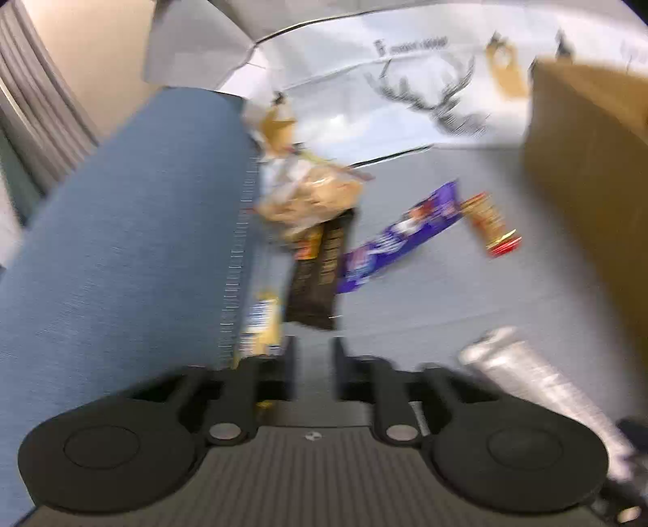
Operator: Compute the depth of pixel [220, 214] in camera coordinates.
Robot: ~0.24 m
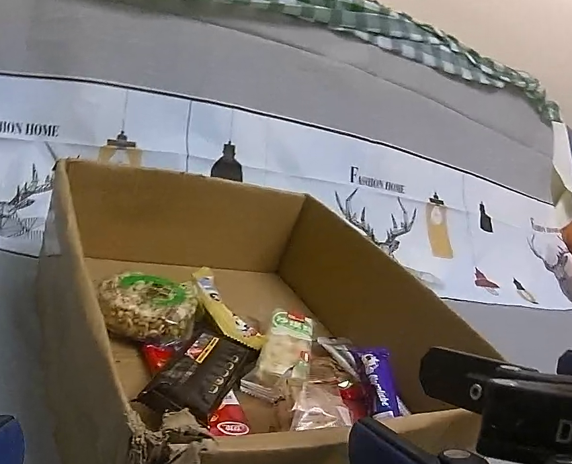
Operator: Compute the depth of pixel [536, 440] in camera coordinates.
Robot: ~0.13 m
